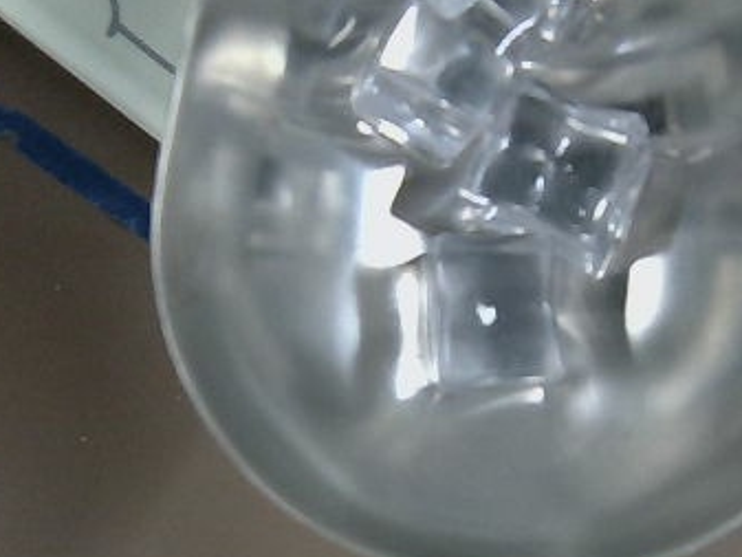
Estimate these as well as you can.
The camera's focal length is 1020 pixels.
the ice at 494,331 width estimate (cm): 1.7
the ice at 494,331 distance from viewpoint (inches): 5.4
